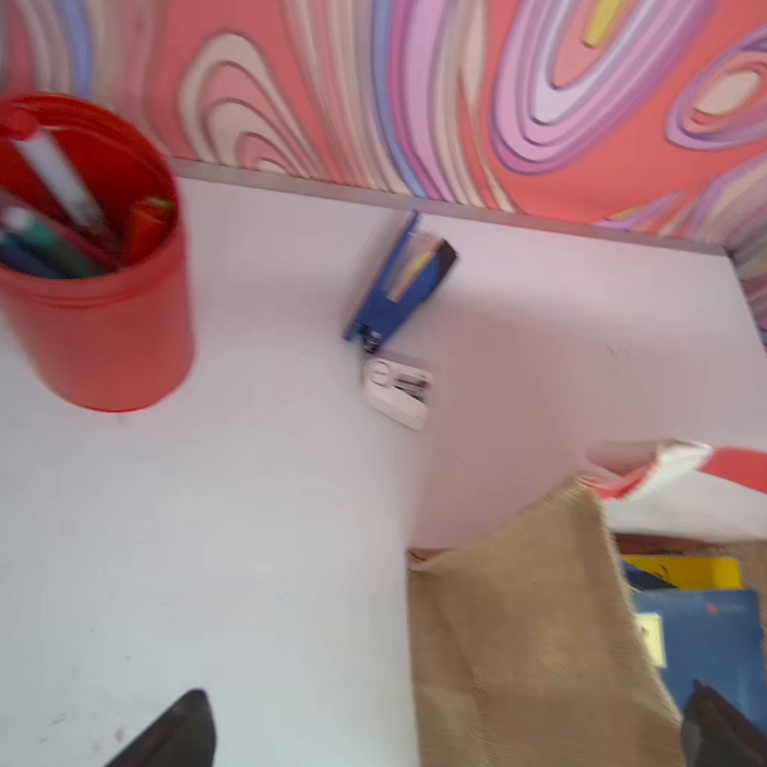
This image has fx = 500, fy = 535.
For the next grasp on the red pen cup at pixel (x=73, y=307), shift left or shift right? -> Left
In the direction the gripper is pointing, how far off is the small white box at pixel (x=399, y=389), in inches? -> 13.5 in
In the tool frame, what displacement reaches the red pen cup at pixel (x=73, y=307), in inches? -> Left by 7.2 in, up by 1.2 in, forward by 7.3 in
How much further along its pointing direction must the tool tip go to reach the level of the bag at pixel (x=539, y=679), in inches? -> 4.7 in
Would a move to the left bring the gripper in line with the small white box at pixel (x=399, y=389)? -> Yes
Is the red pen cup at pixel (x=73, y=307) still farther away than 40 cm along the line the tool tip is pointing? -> No
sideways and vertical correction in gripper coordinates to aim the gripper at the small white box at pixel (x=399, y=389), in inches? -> Left by 1.5 in, down by 2.9 in
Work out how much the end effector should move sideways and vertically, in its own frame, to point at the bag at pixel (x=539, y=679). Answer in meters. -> Right by 0.050 m, down by 0.138 m
